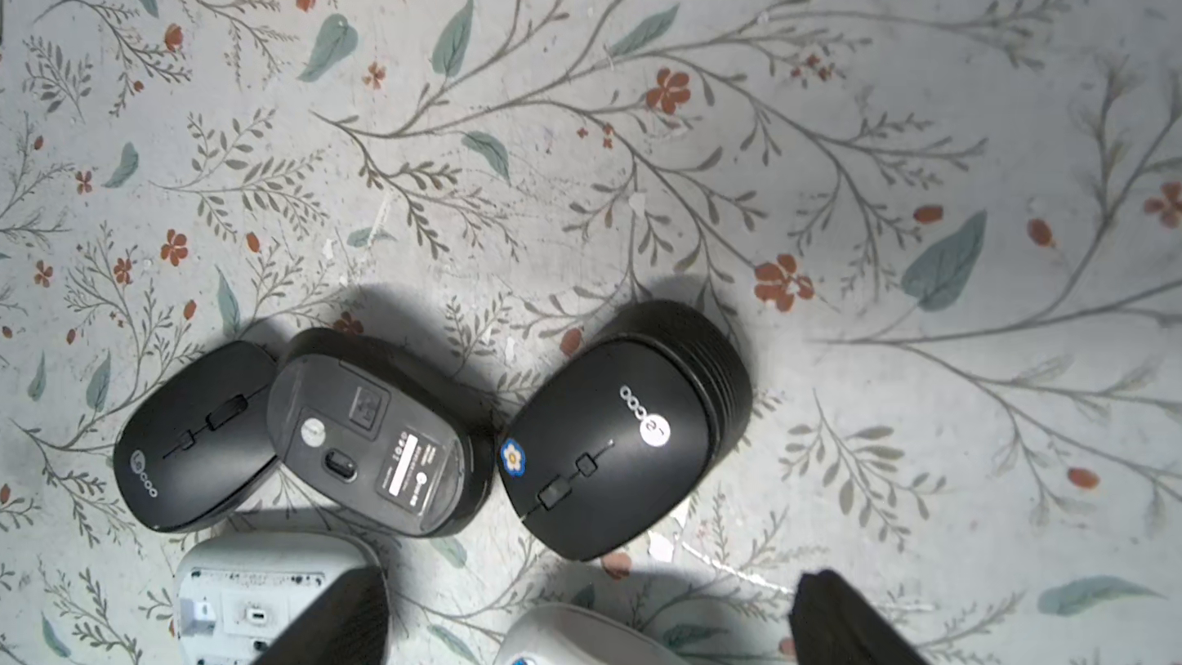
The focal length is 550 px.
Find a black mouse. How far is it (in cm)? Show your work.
Location: (196, 453)
Edge pixels: (162, 385), (247, 495)
Apparent span = sqrt((247 - 162)^2 + (495 - 385)^2) = 139 px
Physical span ≈ 5.9 cm
Distance from the camera = focal length * physical span / apparent span = 550 * 5.9 / 139 = 23.3 cm
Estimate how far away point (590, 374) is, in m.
0.185
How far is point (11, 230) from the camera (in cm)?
30.1
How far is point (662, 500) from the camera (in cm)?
18.1
